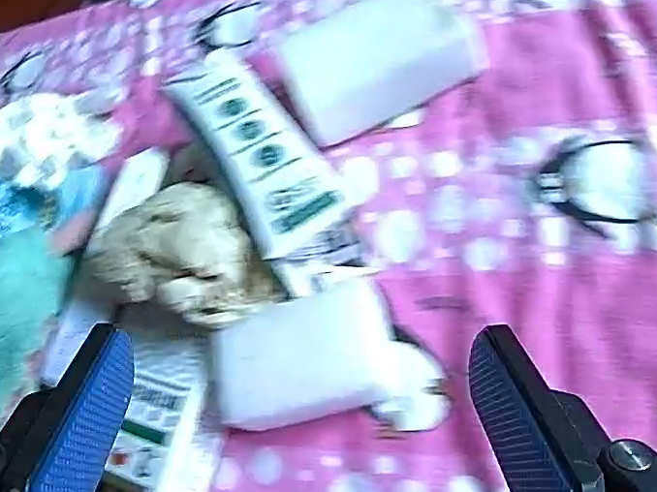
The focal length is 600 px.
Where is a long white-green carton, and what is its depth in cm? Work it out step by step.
Pixel: (268, 155)
Endpoints: (219, 172), (298, 125)
Size in the image = sqrt((298 - 219)^2 + (172 - 125)^2) = 92 px
Actual size: about 3.6 cm
Depth = focal length * actual size / size in the image = 600 * 3.6 / 92 = 23.5 cm
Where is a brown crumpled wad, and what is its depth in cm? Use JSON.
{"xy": [181, 252], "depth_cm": 20.0}
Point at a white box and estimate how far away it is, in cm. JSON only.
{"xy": [297, 356], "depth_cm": 19.6}
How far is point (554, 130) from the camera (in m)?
0.24
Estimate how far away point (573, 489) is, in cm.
6.7
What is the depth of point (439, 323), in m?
0.21
